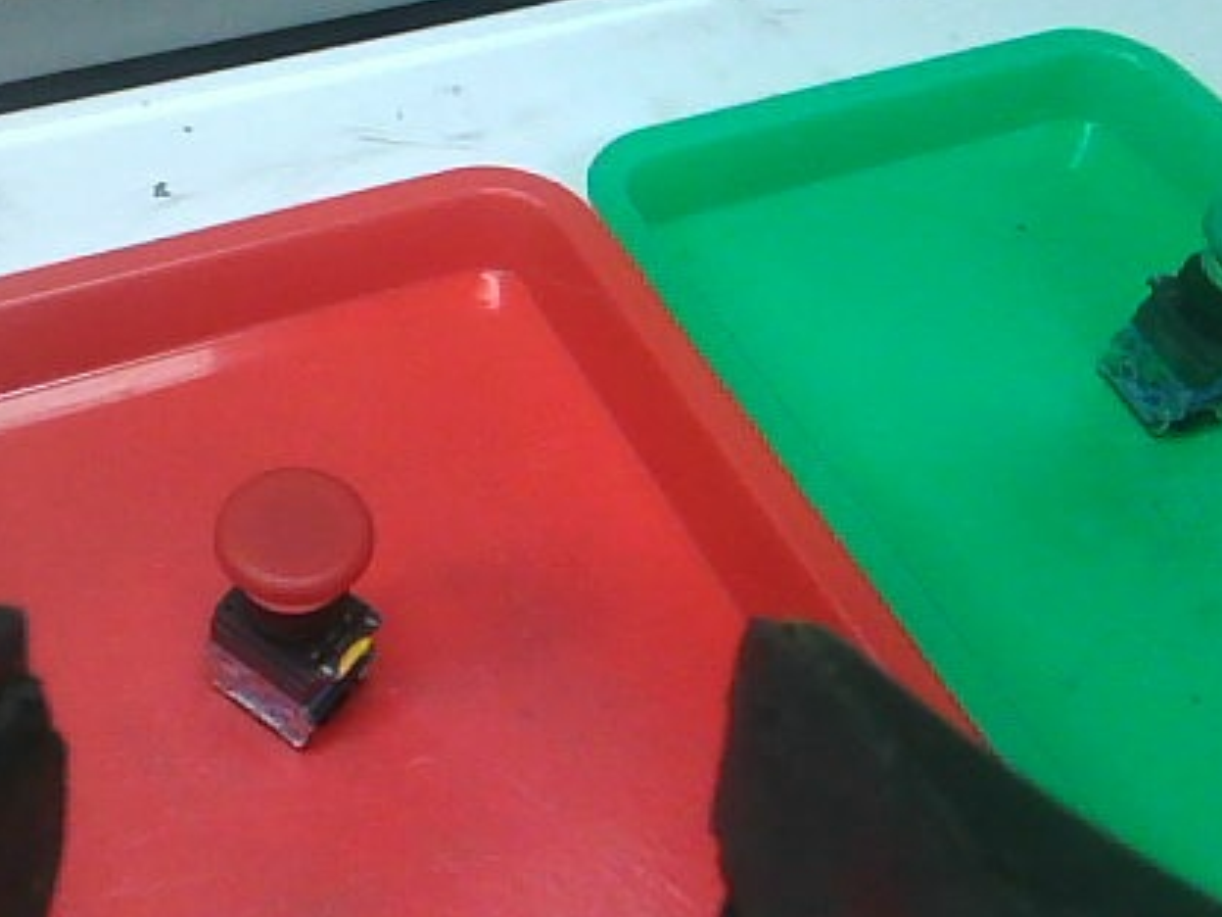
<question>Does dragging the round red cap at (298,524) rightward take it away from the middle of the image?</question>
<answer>no</answer>
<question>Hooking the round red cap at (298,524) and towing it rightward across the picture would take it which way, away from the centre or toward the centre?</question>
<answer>toward the centre</answer>
